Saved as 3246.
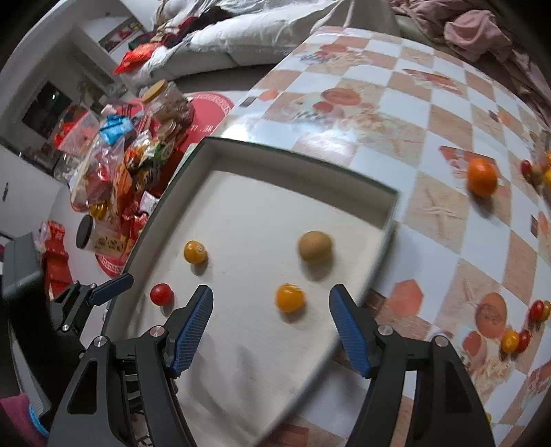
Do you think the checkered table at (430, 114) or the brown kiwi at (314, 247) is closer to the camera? the brown kiwi
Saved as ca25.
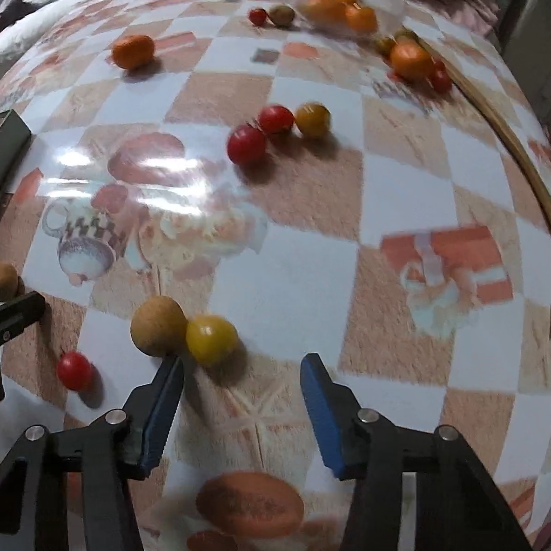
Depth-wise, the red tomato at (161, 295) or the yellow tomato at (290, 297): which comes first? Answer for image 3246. the yellow tomato
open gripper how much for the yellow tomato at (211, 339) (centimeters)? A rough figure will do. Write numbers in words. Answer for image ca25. two centimetres
